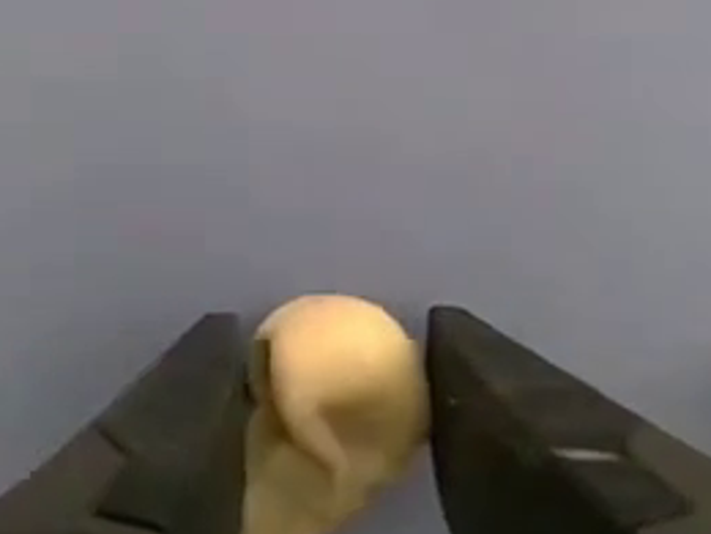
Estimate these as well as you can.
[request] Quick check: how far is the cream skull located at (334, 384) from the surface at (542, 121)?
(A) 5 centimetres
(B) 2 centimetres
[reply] (A)
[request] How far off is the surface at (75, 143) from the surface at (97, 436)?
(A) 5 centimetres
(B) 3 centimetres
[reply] (A)
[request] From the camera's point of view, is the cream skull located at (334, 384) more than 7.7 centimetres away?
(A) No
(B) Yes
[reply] (B)
